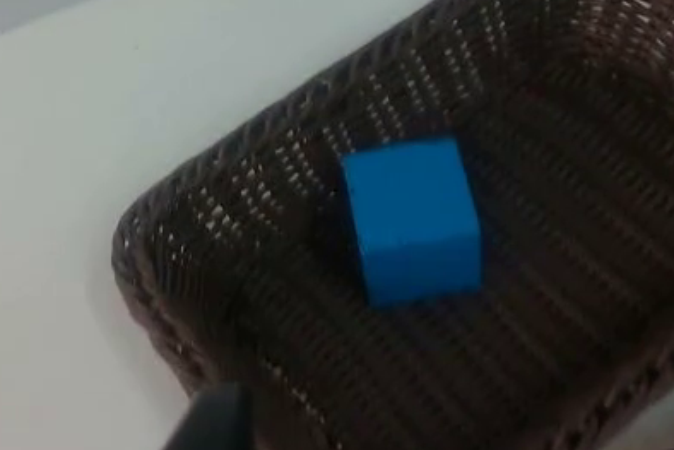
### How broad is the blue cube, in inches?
1.9

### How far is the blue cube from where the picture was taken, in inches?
16.6

